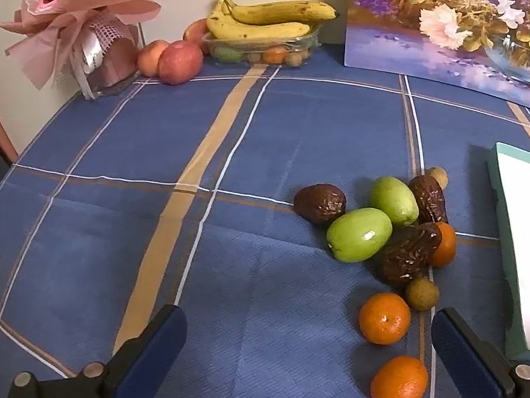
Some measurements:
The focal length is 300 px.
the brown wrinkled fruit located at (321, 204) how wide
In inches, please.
1.7in.

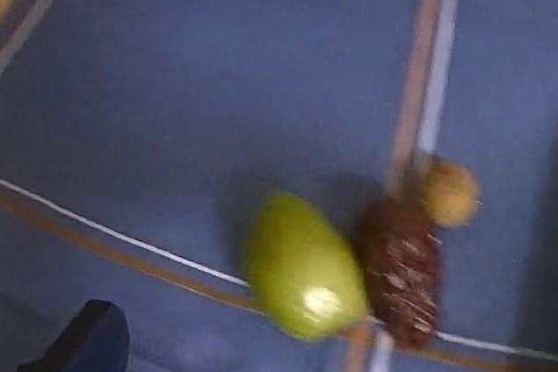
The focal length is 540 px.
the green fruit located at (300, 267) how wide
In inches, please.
1.4in.

